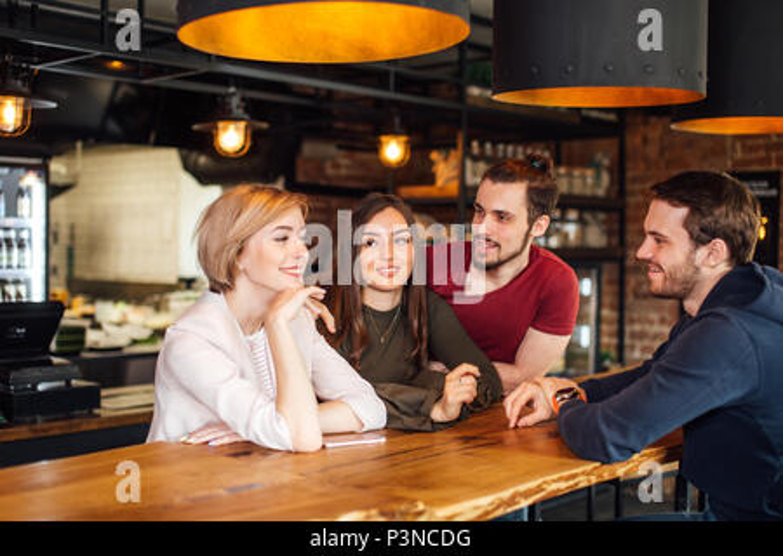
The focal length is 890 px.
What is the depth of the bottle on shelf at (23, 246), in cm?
534.8
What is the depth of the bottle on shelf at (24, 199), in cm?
534.8
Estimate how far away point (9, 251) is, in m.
5.293
